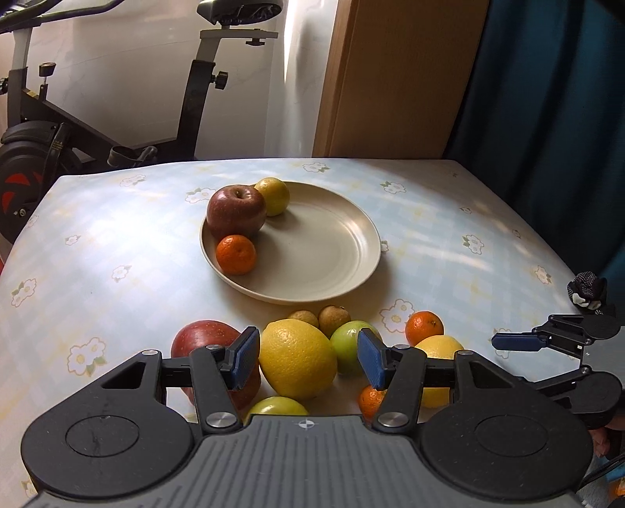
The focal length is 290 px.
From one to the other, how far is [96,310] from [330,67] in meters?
0.529

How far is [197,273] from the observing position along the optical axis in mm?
285

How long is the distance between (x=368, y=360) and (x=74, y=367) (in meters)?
0.249

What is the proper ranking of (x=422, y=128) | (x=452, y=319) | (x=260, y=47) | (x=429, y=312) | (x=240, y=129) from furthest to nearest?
(x=240, y=129) → (x=260, y=47) → (x=422, y=128) → (x=452, y=319) → (x=429, y=312)

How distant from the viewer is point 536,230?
20.04 inches

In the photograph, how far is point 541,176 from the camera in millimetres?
467

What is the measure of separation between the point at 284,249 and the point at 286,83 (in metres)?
0.664

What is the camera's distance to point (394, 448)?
2.00 inches

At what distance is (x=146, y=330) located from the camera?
231 mm

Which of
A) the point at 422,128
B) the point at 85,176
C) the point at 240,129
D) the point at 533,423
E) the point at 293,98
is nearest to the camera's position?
the point at 533,423

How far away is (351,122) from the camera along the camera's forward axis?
0.507 m

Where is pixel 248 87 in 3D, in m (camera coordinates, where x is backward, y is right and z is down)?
(-0.904, -0.214, -0.643)

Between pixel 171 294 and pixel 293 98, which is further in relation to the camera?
pixel 293 98

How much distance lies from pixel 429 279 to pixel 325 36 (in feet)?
1.651

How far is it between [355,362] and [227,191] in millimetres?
204

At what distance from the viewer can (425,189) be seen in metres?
0.481

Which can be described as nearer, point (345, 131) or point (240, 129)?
point (345, 131)

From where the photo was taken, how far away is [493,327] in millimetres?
283

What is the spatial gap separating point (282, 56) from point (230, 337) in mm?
887

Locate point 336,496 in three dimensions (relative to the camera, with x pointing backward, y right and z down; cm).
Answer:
(-3.9, 0.5, 4.1)

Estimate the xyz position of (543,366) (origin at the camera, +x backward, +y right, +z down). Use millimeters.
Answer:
(-246, 281, 121)

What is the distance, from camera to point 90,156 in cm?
62.2

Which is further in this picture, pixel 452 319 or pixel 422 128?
pixel 422 128
